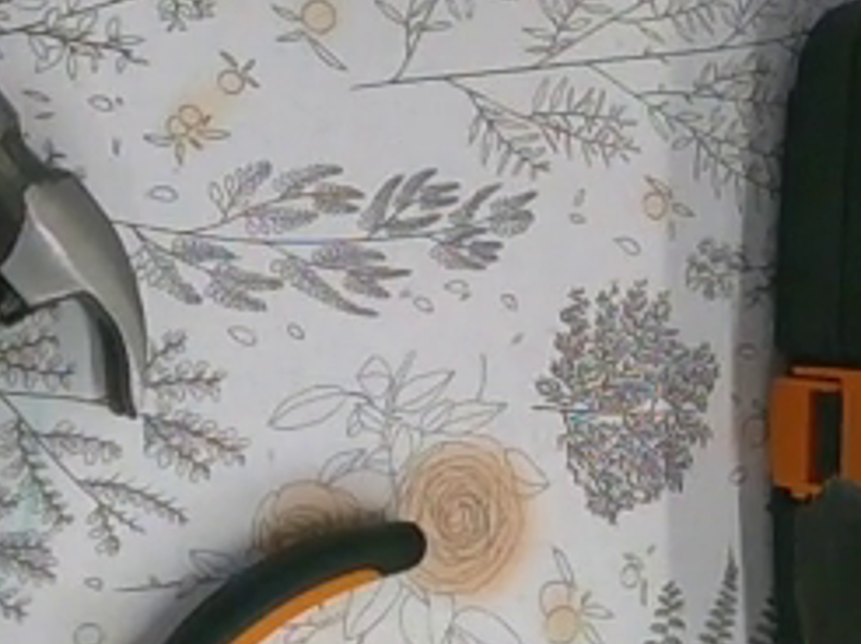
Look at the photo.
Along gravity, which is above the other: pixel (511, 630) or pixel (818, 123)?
Pixel (818, 123)
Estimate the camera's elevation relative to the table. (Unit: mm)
293 millimeters
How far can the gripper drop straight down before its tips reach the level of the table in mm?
160 millimeters
